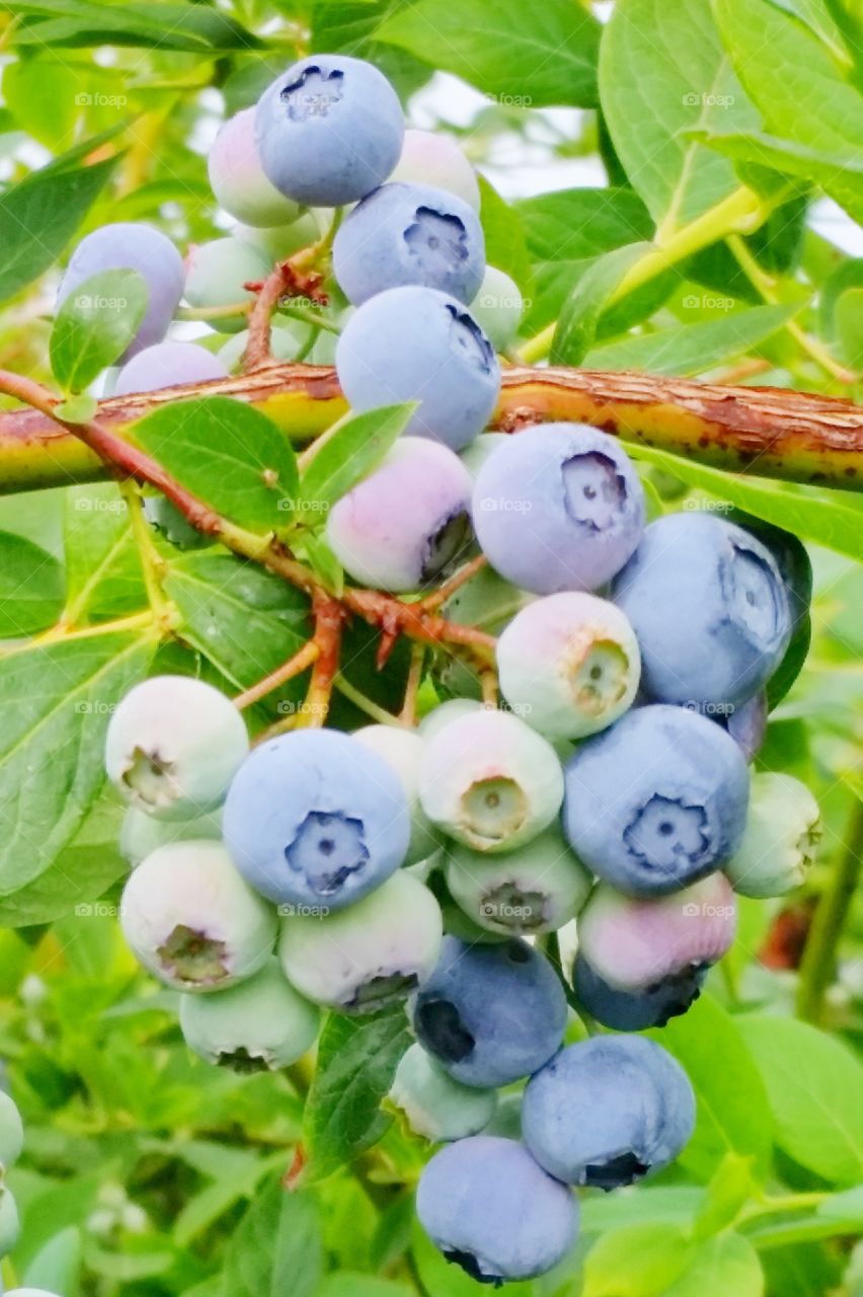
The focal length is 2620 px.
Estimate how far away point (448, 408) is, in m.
0.22
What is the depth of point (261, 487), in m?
0.22
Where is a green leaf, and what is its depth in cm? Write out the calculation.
Pixel: (694, 342)
Edge pixels: (590, 366), (794, 314)
Apparent size = √((794 - 590)² + (366 - 314)²) = 211 px
True size ≈ 2.2 cm
Distance = focal length × true size / apparent size = 2620 × 2.2 / 211 = 27.3 cm
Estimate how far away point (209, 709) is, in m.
0.20
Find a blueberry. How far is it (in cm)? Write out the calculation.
Pixel: (704, 611)
Edge pixels: (681, 515), (727, 707)
Apparent size = √((727 - 681)² + (707 - 515)²) = 197 px
True size ≈ 1.6 cm
Distance = focal length × true size / apparent size = 2620 × 1.6 / 197 = 21.3 cm
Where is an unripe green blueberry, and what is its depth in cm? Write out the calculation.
Pixel: (365, 947)
Edge pixels: (286, 974), (442, 920)
Apparent size = √((442 - 286)² + (974 - 920)²) = 165 px
True size ≈ 1.3 cm
Distance = focal length × true size / apparent size = 2620 × 1.3 / 165 = 20.6 cm
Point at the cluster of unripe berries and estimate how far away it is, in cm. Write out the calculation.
Pixel: (472, 774)
Edge pixels: (363, 66), (544, 1265)
Apparent size = √((544 - 363)² + (1265 - 66)²) = 1213 px
True size ≈ 9.9 cm
Distance = focal length × true size / apparent size = 2620 × 9.9 / 1213 = 21.4 cm
